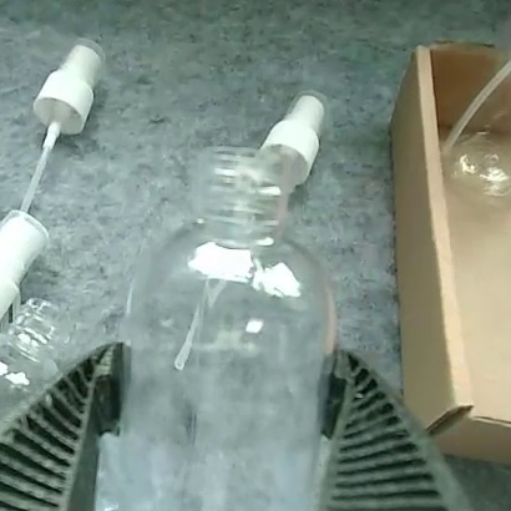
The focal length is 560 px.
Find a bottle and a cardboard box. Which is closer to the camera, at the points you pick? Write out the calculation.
Bottle: at (229, 319), depth ≈ 10.9 cm
Cardboard box: at (484, 271), depth ≈ 22.1 cm
Comparison: 10.9 < 22.1
Answer: bottle
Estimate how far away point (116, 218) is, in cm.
23.4
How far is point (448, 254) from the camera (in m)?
0.18
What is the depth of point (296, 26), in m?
0.30
